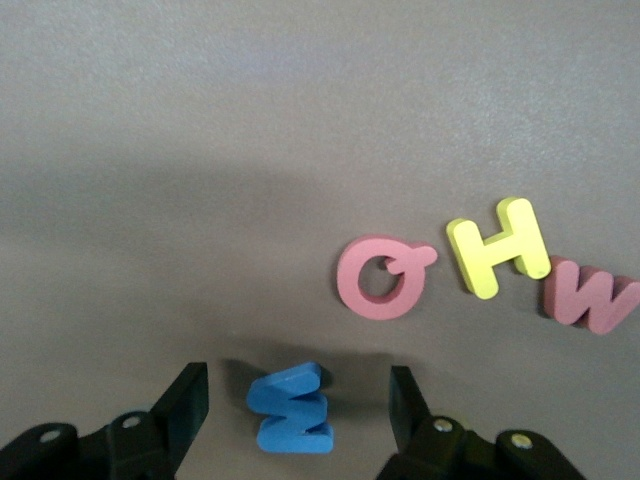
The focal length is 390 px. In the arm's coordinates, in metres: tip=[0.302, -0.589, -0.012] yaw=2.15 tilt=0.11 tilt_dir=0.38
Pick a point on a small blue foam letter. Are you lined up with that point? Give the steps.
Small blue foam letter: pixel (292, 410)
Spot straight below the gripper: (298, 390)
Offset right in the picture ~ -0.002 m
Offset up in the picture ~ -0.003 m
Picture right, in the arm's axes = (cos(yaw), sin(yaw)) = (cos(2.15), sin(2.15)) = (-0.547, 0.837)
Picture up, in the arm's axes = (-sin(yaw), cos(yaw)) = (-0.837, -0.547)
Move = offset right * picture right + offset up * picture up = -0.002 * (-0.547, 0.837) + (-0.003) * (-0.837, -0.547) = (0.004, 0.000) m
New position = tip + move = (0.302, -0.589) + (0.004, 0.000) = (0.306, -0.589) m
Distance to move = sqrt(0.004**2 + 0.000**2) = 0.004 m
Lined up (within 0.02 m)? 0.004 < 0.02, so yes
